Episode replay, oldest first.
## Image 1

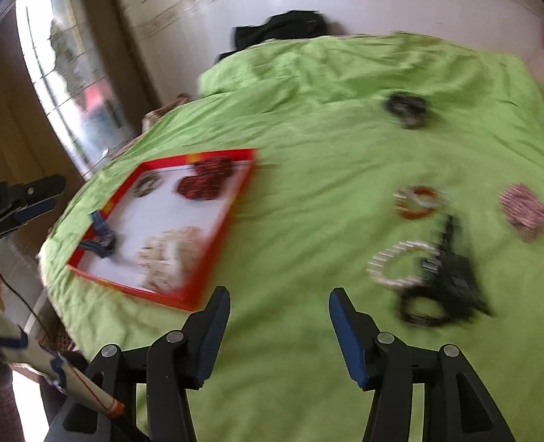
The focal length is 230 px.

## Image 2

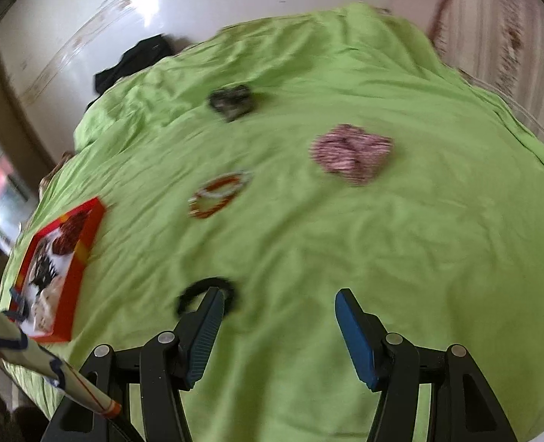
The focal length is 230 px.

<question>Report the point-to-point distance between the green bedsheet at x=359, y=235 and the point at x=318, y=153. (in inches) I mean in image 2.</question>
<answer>About 4.4 in.</answer>
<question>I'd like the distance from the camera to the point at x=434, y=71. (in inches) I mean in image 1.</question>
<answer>Approximately 14.2 in.</answer>
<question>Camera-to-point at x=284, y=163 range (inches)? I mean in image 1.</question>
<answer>It's roughly 14.2 in from the lens.</answer>
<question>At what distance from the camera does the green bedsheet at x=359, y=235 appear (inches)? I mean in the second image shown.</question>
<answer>Looks like 7.7 in.</answer>
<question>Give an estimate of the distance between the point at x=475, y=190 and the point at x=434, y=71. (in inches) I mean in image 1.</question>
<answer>Around 13.7 in.</answer>
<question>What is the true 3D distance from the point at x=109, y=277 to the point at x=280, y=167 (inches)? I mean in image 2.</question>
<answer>Best guess: 10.4 in.</answer>
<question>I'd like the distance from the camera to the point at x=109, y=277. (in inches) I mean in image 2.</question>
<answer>The camera is 9.4 in from the point at x=109, y=277.</answer>
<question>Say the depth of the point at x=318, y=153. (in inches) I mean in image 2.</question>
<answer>About 10.0 in.</answer>
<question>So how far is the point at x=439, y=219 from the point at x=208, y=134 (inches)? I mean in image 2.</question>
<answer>15.5 in</answer>
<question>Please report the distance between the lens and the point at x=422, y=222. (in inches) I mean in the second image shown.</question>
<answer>Roughly 7.2 in from the viewpoint.</answer>
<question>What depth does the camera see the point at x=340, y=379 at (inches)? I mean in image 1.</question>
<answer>5.4 in from the camera.</answer>
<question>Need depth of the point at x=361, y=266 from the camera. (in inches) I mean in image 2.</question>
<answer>Roughly 7.0 in.</answer>
